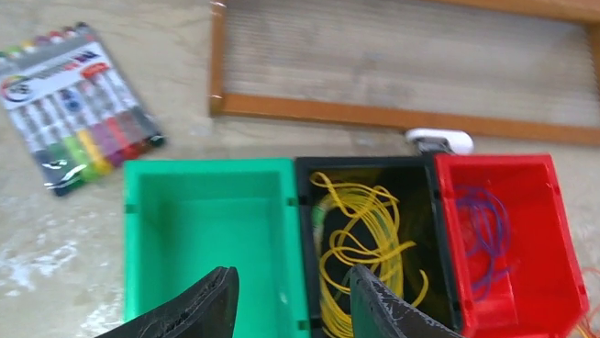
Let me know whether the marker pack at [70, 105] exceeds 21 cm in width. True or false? False
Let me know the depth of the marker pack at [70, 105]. Approximately 34.1 cm
